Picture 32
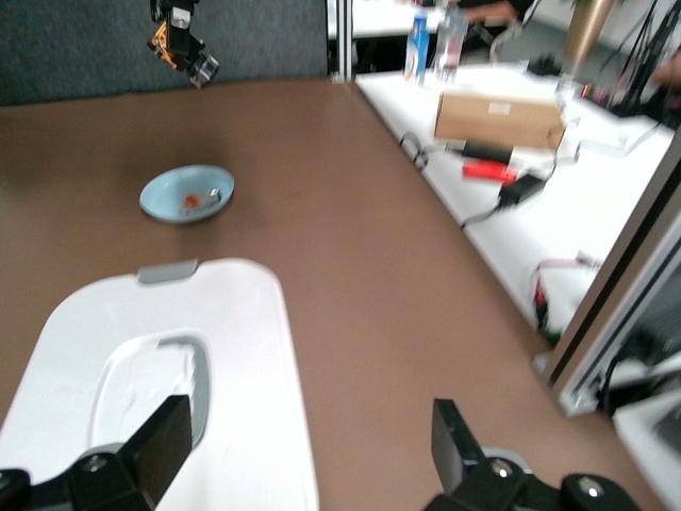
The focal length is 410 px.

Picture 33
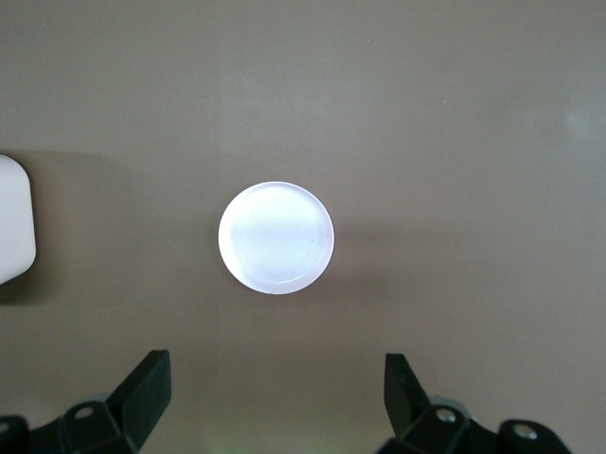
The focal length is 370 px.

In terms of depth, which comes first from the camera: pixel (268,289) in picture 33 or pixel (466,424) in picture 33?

Pixel (466,424) in picture 33 is nearer.

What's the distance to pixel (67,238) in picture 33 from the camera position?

0.603 m or so.

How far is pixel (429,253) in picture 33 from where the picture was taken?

0.612 m or so.

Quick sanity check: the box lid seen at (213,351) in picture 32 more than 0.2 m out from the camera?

Yes

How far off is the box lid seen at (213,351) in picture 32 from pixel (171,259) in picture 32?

Around 0.380 m, point to point.

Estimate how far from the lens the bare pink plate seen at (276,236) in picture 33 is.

0.604 m from the camera.

